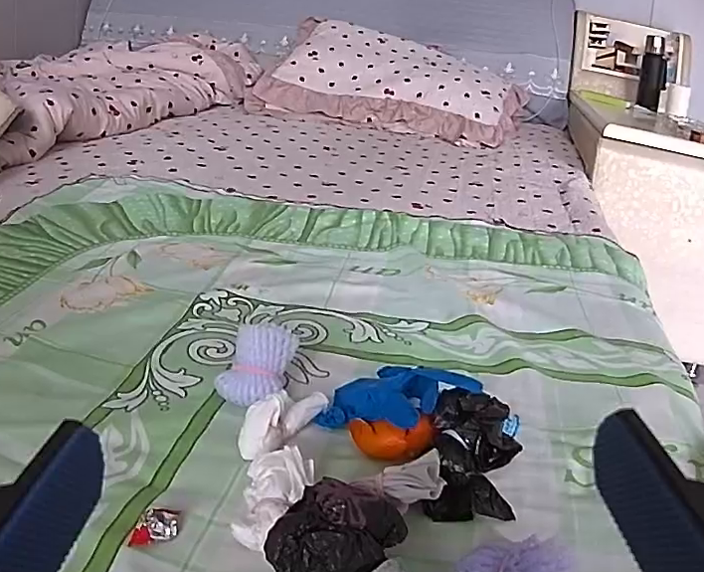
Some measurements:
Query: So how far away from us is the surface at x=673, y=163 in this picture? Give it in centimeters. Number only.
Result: 129.6
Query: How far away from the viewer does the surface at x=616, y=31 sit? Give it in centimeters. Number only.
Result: 201.5
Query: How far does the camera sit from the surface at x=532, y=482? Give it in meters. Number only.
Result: 0.449
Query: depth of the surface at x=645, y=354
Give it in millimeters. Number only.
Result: 622
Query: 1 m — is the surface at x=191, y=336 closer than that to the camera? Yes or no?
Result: Yes
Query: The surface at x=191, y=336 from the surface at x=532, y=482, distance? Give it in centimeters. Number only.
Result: 36.9
